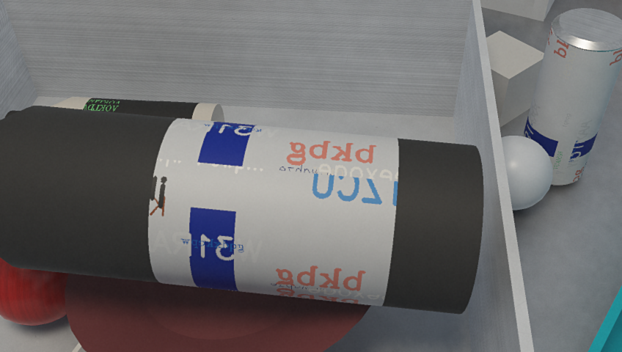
what is distance of the can @ [574, 88] to the camera
Answer: 475 millimetres.
how far is it the can @ [574, 88] to pixel [326, 61]
Answer: 204 millimetres.
I want to know how far pixel [332, 70] is from the camera.
Answer: 584 millimetres.
the depth at pixel [412, 130]?
Answer: 592 millimetres.
distance camera pixel [132, 34]
Answer: 580 millimetres.
From where the camera is, is pixel [188, 86] the more distant one compared to pixel [392, 215]? (yes/no)
Answer: Yes.
From this vantage point, how far off is pixel [326, 61]?
Answer: 578 millimetres.
